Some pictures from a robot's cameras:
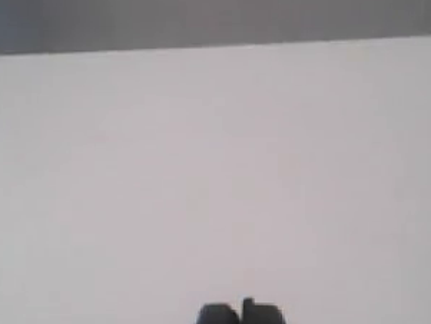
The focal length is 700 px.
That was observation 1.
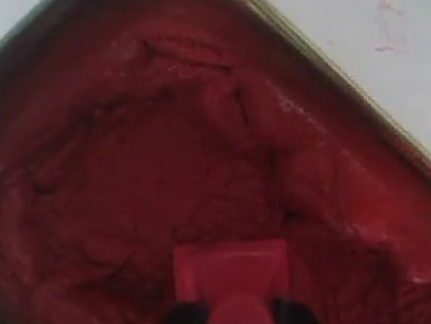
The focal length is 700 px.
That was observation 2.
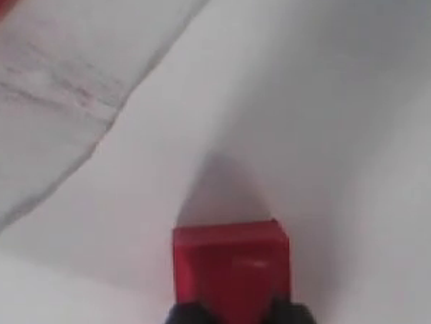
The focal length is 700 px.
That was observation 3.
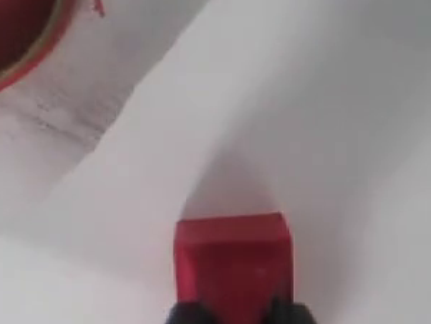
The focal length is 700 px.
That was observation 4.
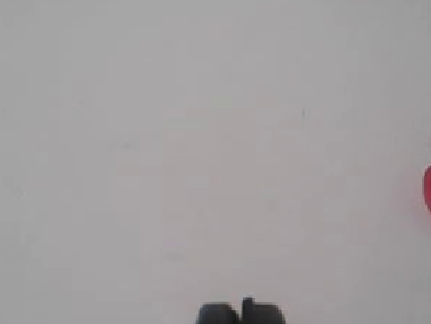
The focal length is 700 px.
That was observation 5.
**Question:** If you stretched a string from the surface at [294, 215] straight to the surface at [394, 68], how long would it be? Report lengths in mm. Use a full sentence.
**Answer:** The vector from the surface at [294, 215] to the surface at [394, 68] has a length of 118 millimetres.

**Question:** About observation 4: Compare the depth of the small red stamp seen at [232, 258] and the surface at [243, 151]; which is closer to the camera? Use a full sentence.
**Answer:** Between the small red stamp seen at [232, 258] and the surface at [243, 151], the one closer to the camera is the small red stamp seen at [232, 258].

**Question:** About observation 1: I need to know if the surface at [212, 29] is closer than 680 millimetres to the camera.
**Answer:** No.

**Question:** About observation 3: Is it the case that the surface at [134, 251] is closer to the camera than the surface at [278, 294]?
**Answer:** No.

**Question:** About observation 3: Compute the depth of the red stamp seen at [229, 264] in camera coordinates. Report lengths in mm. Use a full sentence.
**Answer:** The distance between the lens and the red stamp seen at [229, 264] is 117 millimetres.

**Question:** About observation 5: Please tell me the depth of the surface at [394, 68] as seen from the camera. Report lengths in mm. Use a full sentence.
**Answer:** Measured from the camera, the surface at [394, 68] is 367 millimetres away.

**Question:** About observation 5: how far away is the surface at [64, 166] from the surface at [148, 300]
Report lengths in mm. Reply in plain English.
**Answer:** Straight-line distance, the surface at [148, 300] to the surface at [64, 166]: 84 millimetres.

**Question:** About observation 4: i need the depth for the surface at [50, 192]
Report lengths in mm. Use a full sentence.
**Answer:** In camera coordinates, the surface at [50, 192] has a depth of 166 millimetres.

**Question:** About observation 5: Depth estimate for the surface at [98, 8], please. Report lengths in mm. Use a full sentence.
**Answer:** The distance between the camera and the surface at [98, 8] comes out to 414 millimetres.

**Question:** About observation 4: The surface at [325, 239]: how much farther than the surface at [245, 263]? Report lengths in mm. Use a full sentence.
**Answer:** From the viewpoint, the surface at [325, 239] is farther than the surface at [245, 263] by approximately 54 millimetres.

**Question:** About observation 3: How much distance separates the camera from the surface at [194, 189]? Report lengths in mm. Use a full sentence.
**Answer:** The distance between the camera and the surface at [194, 189] comes out to 136 millimetres.

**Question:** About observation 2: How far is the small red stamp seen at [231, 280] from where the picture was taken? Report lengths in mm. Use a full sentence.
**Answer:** In camera coordinates, the small red stamp seen at [231, 280] has a depth of 121 millimetres.

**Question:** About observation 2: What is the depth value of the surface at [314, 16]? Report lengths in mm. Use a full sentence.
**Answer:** The z-distance from the camera to the surface at [314, 16] is 195 millimetres.

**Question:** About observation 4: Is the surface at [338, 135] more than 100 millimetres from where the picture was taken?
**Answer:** Yes.

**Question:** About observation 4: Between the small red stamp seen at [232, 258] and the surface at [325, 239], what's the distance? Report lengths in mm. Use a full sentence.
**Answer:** The distance separating the small red stamp seen at [232, 258] and the surface at [325, 239] is roughly 59 millimetres.

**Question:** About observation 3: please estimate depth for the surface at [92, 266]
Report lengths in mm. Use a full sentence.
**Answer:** The distance from the camera to the surface at [92, 266] is 137 millimetres.

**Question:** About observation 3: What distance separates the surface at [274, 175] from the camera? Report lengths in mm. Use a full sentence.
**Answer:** Looking through the camera, the surface at [274, 175] is about 137 millimetres away.

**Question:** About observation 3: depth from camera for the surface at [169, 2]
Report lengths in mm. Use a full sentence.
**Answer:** The range from the camera to the surface at [169, 2] is 133 millimetres.

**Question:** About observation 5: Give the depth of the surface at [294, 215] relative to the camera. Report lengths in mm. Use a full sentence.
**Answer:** The surface at [294, 215] lies at roughly 295 millimetres from the camera.

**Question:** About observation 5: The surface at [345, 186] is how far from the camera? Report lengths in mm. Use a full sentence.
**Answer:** From where the picture was taken, the surface at [345, 186] is about 306 millimetres away.

